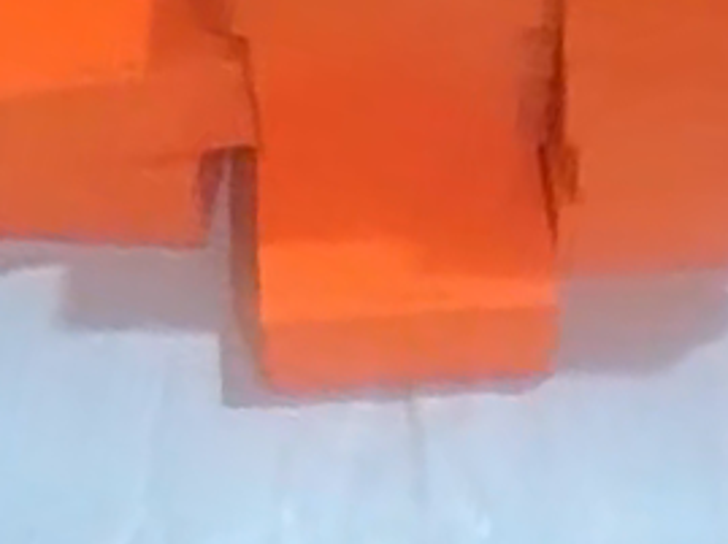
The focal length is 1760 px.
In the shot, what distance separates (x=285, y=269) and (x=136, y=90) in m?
0.103

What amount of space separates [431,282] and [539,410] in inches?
3.10

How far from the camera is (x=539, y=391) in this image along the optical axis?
76.9 centimetres

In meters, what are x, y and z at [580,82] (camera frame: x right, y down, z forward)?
(0.091, -0.079, 0.740)

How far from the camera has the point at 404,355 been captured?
2.475 ft

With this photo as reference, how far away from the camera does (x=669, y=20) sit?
70.3 centimetres

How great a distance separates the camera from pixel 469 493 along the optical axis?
733 mm

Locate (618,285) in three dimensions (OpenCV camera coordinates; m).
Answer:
(0.118, 0.006, 0.811)

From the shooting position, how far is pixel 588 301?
2.663ft

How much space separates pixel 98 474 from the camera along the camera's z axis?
0.733 metres

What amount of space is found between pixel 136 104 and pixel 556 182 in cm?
18.6

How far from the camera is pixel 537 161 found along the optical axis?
0.780m

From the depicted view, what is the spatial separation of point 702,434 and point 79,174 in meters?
0.301

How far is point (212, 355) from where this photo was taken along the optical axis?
2.539ft

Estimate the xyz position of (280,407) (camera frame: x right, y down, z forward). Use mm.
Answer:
(-36, 59, 763)

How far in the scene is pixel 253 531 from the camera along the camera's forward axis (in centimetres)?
71.8

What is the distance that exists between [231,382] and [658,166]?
21.3 cm

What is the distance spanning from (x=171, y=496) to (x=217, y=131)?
0.527 feet
